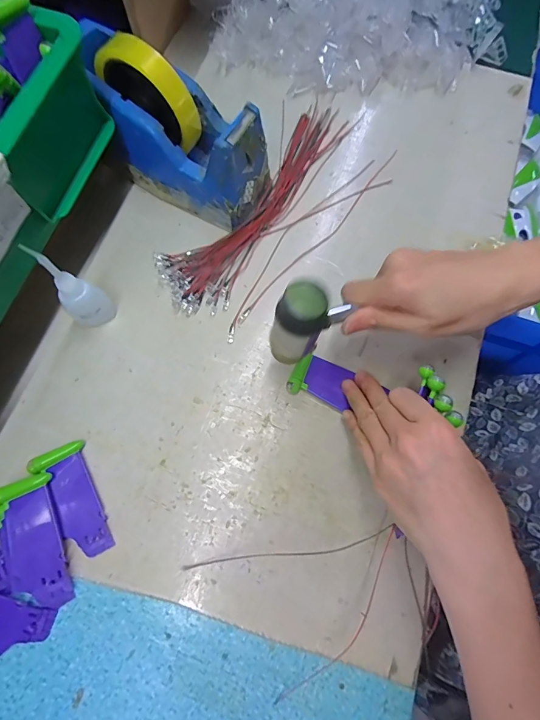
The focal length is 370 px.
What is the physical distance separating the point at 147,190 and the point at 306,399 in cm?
27.1

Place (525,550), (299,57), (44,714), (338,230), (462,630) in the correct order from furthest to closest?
1. (299,57)
2. (338,230)
3. (525,550)
4. (44,714)
5. (462,630)

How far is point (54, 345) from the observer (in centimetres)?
33.2

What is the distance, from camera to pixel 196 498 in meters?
0.302

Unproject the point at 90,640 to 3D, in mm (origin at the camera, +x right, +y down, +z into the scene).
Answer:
(-132, 206, 269)

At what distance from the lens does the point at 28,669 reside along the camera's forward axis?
26.3 cm

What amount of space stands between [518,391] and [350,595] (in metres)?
0.274

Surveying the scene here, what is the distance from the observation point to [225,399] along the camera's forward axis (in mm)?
326

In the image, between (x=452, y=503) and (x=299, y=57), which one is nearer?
(x=452, y=503)

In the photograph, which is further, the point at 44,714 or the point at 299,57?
the point at 299,57

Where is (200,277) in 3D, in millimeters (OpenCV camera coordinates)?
(-67, -80, 355)

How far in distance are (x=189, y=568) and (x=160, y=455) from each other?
90mm

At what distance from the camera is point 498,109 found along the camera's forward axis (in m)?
0.423

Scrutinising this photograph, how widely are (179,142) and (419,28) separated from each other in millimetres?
349

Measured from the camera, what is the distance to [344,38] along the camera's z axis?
420mm

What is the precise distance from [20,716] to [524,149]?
2.779 feet

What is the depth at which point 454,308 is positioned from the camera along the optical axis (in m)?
0.244

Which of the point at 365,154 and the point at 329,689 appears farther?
the point at 365,154

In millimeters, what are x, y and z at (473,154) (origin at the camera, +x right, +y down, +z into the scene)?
(228, -230, 411)

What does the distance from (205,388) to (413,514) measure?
19.1 cm

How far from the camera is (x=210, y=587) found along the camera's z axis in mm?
282

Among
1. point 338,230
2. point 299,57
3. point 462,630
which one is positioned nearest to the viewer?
point 462,630

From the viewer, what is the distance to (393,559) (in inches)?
11.36
